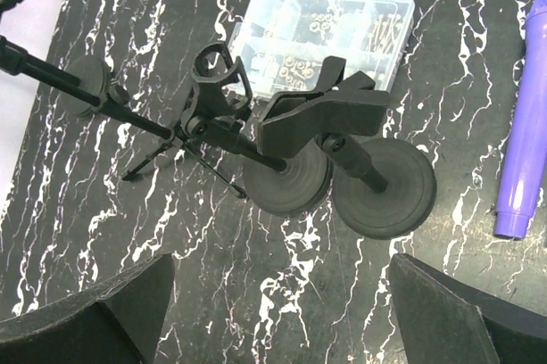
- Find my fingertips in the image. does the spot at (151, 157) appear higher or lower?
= higher
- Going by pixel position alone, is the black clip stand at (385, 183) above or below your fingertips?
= above
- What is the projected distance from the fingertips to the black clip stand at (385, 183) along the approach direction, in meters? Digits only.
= 0.192
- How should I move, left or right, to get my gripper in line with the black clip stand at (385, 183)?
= right
